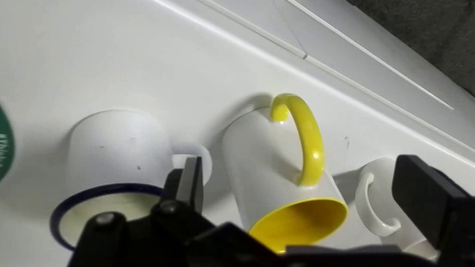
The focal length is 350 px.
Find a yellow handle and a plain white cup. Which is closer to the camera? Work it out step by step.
Yellow handle: at (286, 101), depth ≈ 26.2 cm
Plain white cup: at (387, 221), depth ≈ 34.9 cm
Comparison: 26.2 < 34.9
Answer: yellow handle
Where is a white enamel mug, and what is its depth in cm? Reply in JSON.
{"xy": [289, 198], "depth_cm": 24.5}
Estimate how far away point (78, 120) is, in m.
0.270
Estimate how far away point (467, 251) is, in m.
0.086
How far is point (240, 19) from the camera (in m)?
0.293
